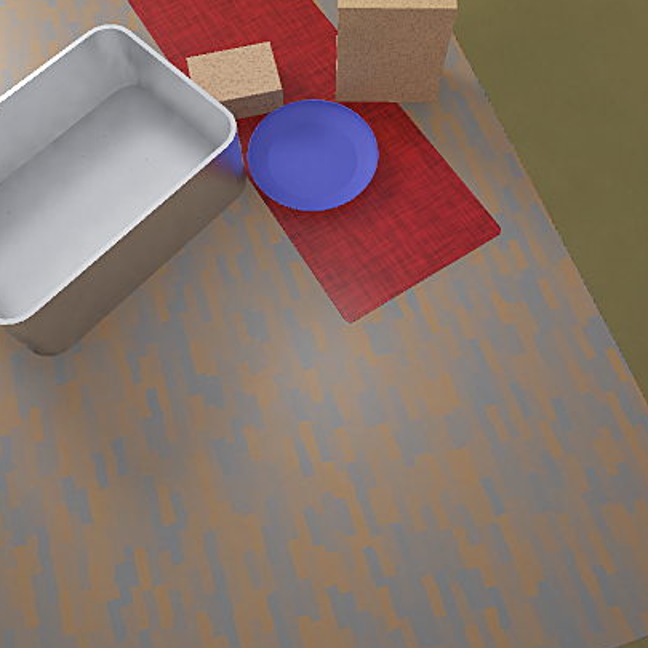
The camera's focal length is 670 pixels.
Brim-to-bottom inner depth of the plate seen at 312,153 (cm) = 1.4
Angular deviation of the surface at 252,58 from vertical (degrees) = 90
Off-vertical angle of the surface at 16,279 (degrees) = 90
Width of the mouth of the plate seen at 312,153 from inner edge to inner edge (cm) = 15.2
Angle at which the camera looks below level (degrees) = 71
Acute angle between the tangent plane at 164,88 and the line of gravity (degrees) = 0
